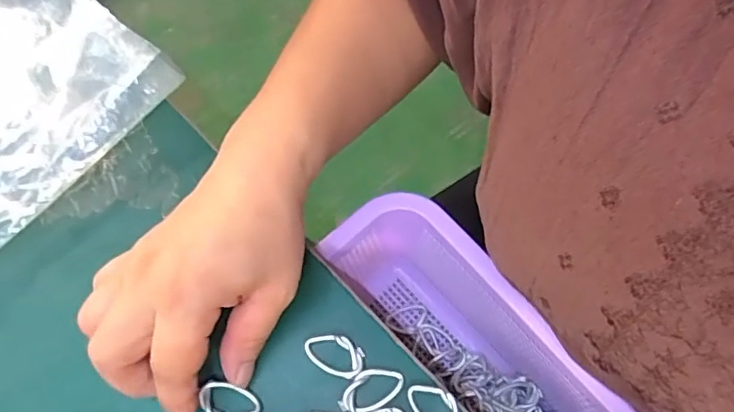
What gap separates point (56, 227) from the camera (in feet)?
1.02

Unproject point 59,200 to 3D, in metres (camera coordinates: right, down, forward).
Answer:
(-0.176, -0.003, 0.316)

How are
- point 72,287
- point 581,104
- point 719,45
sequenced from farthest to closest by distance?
point 72,287
point 581,104
point 719,45

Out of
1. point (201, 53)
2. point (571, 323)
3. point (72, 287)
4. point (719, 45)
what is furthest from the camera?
point (201, 53)

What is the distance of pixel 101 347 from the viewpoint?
238 millimetres

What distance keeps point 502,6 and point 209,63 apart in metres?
1.24

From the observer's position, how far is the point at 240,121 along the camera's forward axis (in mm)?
278

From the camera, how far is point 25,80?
342 mm

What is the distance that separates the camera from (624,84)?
0.562 ft

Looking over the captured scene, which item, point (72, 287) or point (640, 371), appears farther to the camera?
point (72, 287)

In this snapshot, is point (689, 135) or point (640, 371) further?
point (640, 371)

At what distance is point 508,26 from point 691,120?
0.08 metres

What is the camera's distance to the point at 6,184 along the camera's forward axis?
319mm

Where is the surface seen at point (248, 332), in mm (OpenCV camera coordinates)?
(-57, 61, 258)

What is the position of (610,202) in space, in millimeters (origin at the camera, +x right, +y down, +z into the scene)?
(86, -1, 182)

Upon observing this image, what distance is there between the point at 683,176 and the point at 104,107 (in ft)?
0.99

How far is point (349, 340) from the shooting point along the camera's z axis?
277 millimetres

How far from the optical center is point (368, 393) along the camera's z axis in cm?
26.6

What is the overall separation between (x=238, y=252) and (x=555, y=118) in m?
0.14

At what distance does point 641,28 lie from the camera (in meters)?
0.17

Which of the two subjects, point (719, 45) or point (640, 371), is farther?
point (640, 371)

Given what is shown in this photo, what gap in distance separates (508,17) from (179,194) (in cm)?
21.0

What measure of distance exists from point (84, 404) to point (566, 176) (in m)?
0.26
